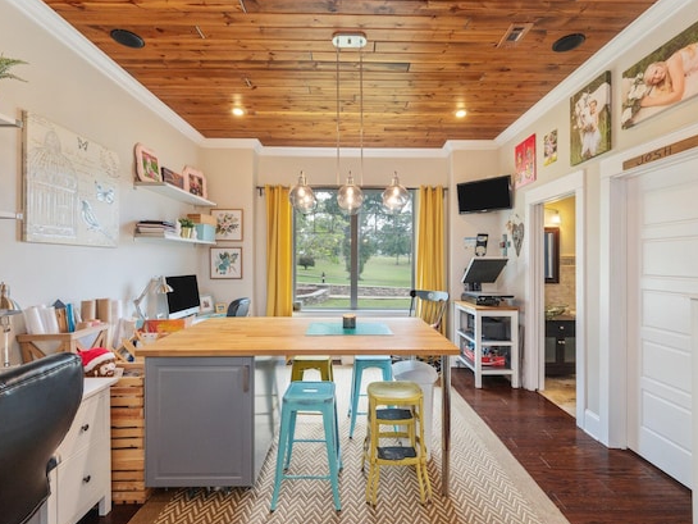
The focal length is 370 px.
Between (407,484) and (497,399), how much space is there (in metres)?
1.78

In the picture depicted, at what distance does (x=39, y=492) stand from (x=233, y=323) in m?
1.54

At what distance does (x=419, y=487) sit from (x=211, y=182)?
3.97 meters

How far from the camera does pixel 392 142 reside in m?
4.63

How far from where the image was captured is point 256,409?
6.98 ft

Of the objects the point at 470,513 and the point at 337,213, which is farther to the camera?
the point at 337,213

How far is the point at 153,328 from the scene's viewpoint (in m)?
3.00

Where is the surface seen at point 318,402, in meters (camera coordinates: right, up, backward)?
(-0.17, -0.77, -2.01)

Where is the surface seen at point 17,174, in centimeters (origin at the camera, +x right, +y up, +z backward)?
(-182, 48, -205)

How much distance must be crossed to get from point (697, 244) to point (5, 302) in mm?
3558

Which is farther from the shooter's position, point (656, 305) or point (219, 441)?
point (656, 305)

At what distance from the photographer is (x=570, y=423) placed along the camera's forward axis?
3055 millimetres

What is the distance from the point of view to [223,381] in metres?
2.03

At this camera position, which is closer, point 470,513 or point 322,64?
point 470,513

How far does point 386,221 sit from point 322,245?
954mm

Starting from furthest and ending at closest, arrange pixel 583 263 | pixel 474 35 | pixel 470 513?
pixel 583 263
pixel 474 35
pixel 470 513

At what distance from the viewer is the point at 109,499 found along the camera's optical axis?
79.7 inches

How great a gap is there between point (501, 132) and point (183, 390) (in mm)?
4174

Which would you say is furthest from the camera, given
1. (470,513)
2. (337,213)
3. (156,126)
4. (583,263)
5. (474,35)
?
(337,213)

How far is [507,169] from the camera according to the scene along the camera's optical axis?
174 inches

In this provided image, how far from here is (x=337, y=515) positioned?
1978mm

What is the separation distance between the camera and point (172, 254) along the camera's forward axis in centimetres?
388

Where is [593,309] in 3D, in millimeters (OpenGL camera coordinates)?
(1920, -371, -2870)
